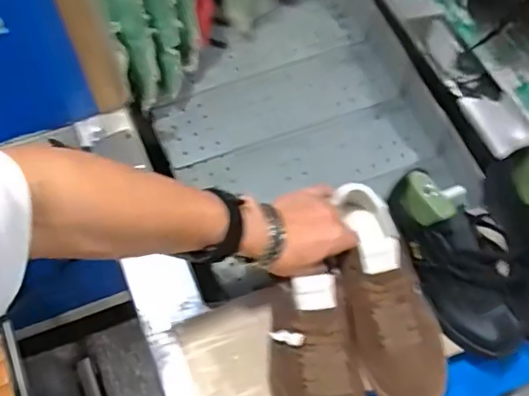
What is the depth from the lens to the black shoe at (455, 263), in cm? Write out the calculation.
Opposite edges: (415, 168), (496, 358)
Real span across the view ≈ 23.6 cm
Span in pixels = sqrt((496 - 415)^2 + (358 - 168)^2) = 207 px
Focal length ≈ 550 px
Distance from the camera = focal length * real span / span in pixels = 550 * 23.6 / 207 = 62.7 cm
